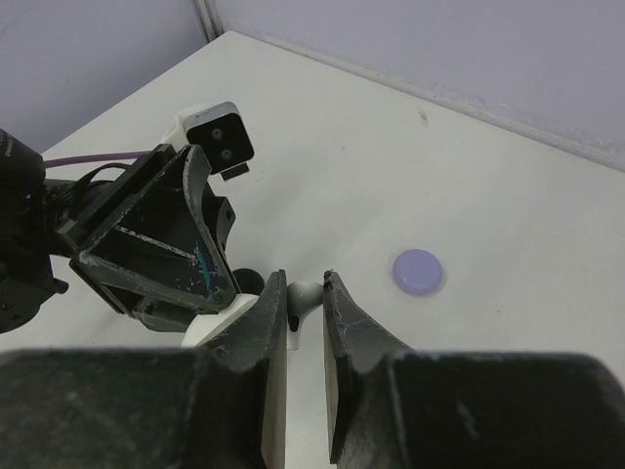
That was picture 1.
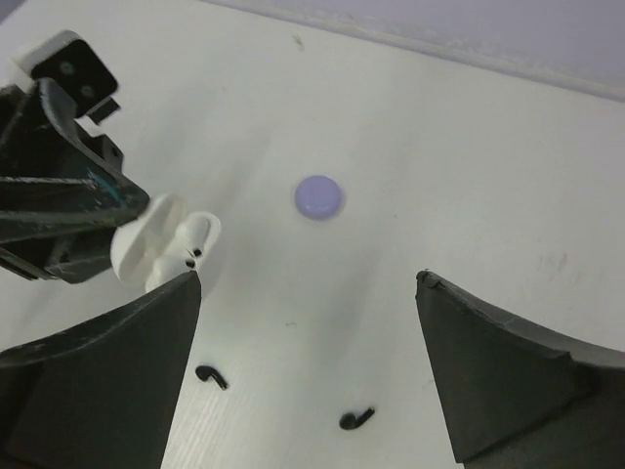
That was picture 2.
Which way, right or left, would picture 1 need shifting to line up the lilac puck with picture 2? left
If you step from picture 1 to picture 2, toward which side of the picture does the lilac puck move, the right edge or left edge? left edge
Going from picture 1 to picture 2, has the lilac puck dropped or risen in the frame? risen
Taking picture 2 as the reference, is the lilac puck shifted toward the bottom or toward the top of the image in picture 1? toward the bottom
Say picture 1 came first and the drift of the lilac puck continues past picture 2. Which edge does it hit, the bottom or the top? the top
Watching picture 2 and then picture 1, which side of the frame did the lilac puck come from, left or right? left
